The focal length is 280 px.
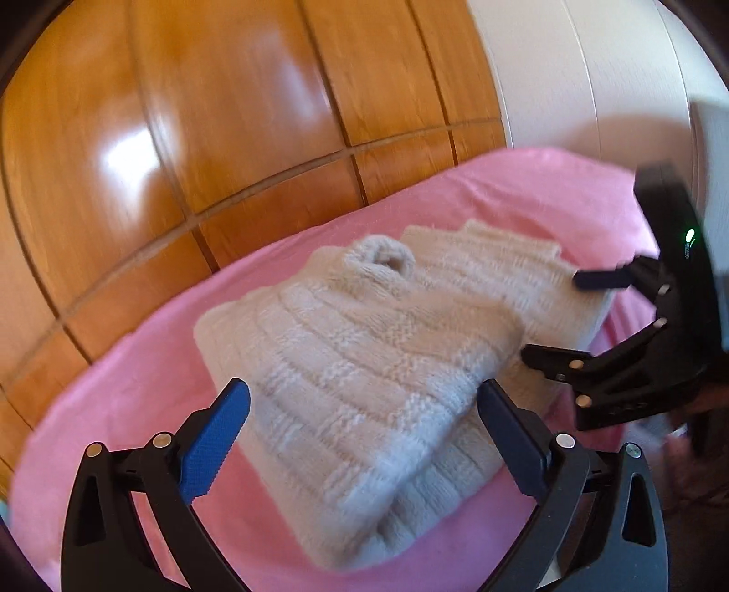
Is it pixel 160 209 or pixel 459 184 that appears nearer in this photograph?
pixel 160 209

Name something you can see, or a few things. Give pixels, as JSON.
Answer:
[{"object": "white wall", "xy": [592, 91]}]

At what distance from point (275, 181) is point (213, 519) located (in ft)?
1.94

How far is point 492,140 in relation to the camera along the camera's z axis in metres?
0.88

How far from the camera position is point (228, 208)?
504mm

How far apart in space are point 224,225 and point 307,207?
0.19 meters

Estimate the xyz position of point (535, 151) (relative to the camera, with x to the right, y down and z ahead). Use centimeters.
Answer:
(61.9, -56.0, 76.5)

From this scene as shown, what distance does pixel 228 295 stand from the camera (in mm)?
434

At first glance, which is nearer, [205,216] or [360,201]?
[205,216]

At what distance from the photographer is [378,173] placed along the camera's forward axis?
670 mm

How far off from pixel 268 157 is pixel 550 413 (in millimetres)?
627

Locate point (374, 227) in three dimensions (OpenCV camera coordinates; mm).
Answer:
(17, -151, 531)

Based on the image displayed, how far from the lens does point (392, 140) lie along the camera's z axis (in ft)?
2.15

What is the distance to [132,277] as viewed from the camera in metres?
0.42

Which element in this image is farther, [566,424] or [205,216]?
[205,216]

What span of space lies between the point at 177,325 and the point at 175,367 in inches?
4.74

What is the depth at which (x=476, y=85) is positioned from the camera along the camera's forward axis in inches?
29.21

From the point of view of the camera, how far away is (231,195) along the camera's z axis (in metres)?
0.50
